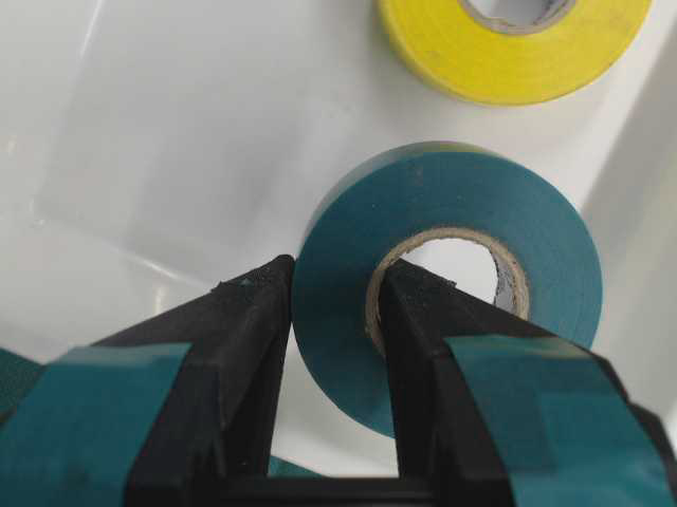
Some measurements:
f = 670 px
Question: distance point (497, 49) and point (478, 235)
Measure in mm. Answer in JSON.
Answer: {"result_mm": 75}

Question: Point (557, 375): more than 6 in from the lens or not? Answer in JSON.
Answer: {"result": false}

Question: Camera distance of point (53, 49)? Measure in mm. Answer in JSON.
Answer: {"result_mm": 193}

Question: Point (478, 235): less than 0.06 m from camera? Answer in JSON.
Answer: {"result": false}

